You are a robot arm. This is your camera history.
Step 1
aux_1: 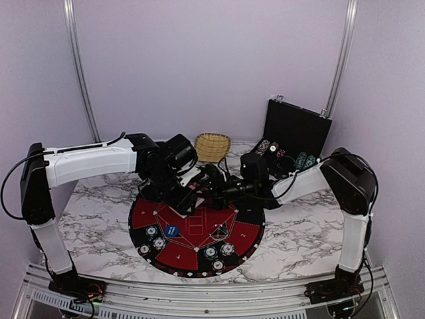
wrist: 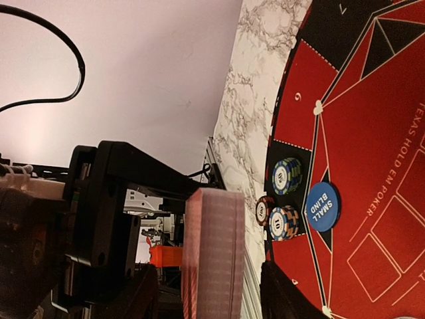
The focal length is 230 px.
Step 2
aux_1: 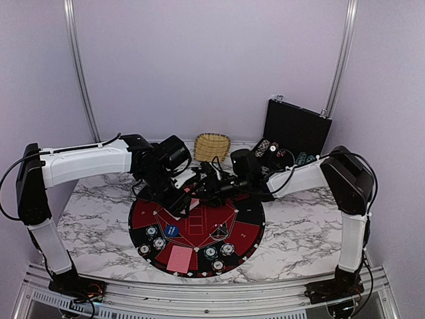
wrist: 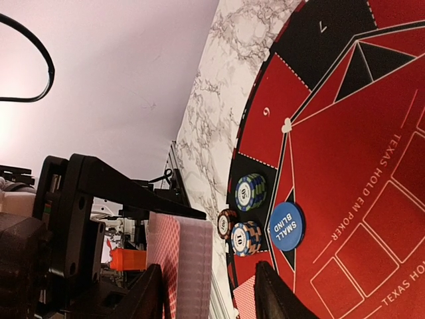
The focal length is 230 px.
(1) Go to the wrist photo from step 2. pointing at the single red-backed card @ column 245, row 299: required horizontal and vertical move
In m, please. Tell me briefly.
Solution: Jog 0.047 m right and 0.182 m down.
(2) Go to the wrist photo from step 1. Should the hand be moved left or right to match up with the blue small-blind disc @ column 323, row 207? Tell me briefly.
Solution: Pretty sure it's right.
